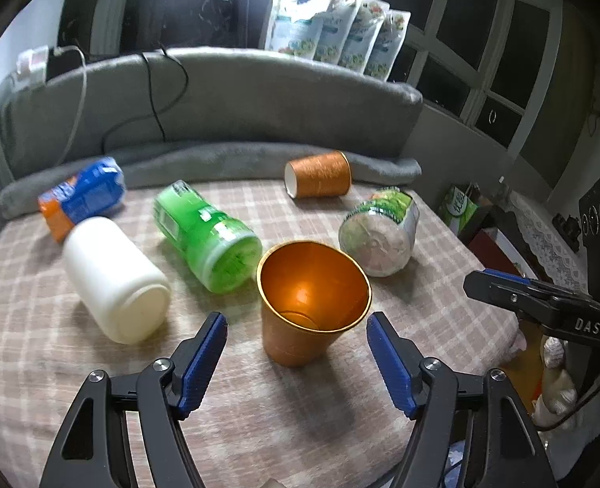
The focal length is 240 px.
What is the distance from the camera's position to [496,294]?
117 mm

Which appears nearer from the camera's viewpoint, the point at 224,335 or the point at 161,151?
the point at 224,335

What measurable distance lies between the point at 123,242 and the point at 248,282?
0.422 ft

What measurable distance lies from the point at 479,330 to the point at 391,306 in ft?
0.493

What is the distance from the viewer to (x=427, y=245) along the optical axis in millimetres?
362

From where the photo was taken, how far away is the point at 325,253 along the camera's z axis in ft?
0.587

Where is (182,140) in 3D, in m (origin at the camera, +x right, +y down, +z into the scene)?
(-0.184, -0.165, 0.331)

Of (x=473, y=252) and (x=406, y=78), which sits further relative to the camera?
(x=406, y=78)

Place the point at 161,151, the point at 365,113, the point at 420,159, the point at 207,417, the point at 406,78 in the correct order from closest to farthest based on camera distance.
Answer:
the point at 207,417
the point at 161,151
the point at 365,113
the point at 420,159
the point at 406,78

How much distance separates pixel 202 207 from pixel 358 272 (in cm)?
15.2

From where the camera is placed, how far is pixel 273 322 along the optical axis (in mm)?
136

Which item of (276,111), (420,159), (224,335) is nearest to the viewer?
(224,335)

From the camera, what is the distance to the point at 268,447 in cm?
13.4

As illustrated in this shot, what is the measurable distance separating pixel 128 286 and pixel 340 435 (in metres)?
0.194

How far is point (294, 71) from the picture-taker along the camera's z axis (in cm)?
31.5

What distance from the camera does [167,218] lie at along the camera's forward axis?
0.709 feet

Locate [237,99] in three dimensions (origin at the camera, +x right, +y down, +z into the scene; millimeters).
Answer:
(-95, -222, 319)

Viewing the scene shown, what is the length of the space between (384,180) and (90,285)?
0.483m

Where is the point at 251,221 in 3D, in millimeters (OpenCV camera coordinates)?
(-62, -29, 310)

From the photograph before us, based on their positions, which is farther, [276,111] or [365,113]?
[365,113]

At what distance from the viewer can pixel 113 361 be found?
0.472ft

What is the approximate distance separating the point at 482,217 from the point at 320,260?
0.804 meters

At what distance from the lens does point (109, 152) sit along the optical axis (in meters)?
0.285
